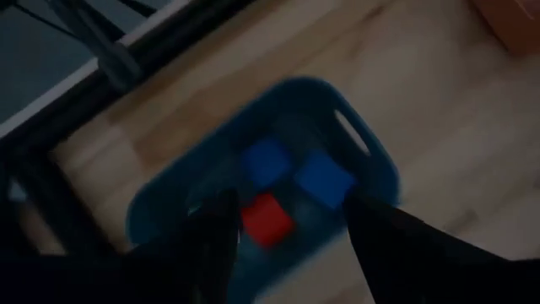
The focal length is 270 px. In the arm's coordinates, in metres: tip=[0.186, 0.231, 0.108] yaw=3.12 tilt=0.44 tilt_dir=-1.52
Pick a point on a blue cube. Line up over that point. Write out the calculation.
Blue cube: at (323, 178)
Going straight down, the gripper lands at: (290, 191)
Error right in the picture ~ 0.023 m
Error up in the picture ~ 0.009 m
Picture right, in the arm's axes = (cos(yaw), sin(yaw)) = (cos(3.12), sin(3.12)) = (-1.000, 0.022)
Picture up, in the arm's axes = (-sin(yaw), cos(yaw)) = (-0.022, -1.000)
Move = error right * picture right + error up * picture up = 0.023 * (-1.000, 0.022) + 0.009 * (-0.022, -1.000) = (-0.023, -0.008) m
Goal = tip + move = (0.186, 0.231) + (-0.023, -0.008) = (0.163, 0.223) m
Length of the move = sqrt((-0.023)**2 + (-0.008)**2) = 0.024 m
Lined up to begin with (within 0.02 m)? 0.024 >= 0.02, so no
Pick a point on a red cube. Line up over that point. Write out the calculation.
Red cube: at (268, 225)
Going straight down, the gripper lands at: (290, 191)
Error right in the picture ~ -0.016 m
Error up in the picture ~ -0.023 m
Picture right, in the arm's axes = (cos(yaw), sin(yaw)) = (cos(3.12), sin(3.12)) = (-1.000, 0.022)
Picture up, in the arm's axes = (-sin(yaw), cos(yaw)) = (-0.022, -1.000)
Move = error right * picture right + error up * picture up = -0.016 * (-1.000, 0.022) + (-0.023) * (-0.022, -1.000) = (0.017, 0.023) m
Goal = tip + move = (0.186, 0.231) + (0.017, 0.023) = (0.203, 0.254) m
Length of the move = sqrt(0.017**2 + 0.023**2) = 0.029 m
Lined up to begin with (within 0.02 m)? 0.029 >= 0.02, so no
